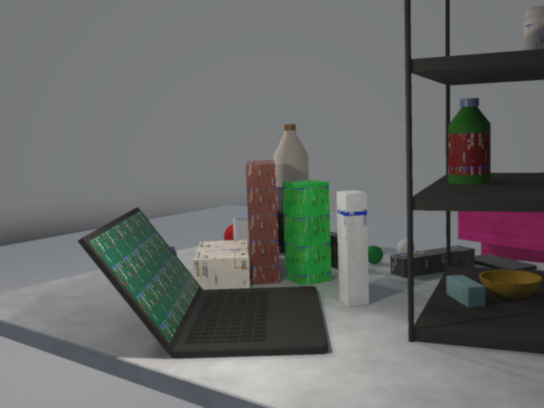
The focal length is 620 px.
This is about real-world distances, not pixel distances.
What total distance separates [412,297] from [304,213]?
36.7 centimetres

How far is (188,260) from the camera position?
1.467m

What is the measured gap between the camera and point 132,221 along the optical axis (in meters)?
1.049

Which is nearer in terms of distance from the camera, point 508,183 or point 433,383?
point 433,383

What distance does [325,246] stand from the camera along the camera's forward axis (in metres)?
1.211

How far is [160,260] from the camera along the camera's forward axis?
3.426ft

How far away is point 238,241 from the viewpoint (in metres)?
1.340

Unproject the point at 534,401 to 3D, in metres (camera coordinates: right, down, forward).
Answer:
(0.285, 0.215, 0.674)

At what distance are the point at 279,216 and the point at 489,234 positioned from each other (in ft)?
2.856

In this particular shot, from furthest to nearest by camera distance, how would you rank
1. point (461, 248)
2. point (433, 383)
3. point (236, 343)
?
point (461, 248) → point (236, 343) → point (433, 383)

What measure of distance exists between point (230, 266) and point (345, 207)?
10.74 inches

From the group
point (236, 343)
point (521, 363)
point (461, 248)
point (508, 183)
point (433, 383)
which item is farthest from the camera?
point (461, 248)

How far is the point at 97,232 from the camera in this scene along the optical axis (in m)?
0.881

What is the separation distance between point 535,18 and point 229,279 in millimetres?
700

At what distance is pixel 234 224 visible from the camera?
1.423 m

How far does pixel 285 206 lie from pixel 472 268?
0.385 m

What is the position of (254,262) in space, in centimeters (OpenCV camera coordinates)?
(-3.4, 11.5, 121.6)

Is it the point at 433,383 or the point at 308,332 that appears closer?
the point at 433,383

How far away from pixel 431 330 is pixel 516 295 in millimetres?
204

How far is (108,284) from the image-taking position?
126.7 cm

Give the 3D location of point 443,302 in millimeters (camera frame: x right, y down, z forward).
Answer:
(274, 158, 991)

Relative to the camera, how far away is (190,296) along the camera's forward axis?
105.4 centimetres

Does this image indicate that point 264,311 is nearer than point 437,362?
No
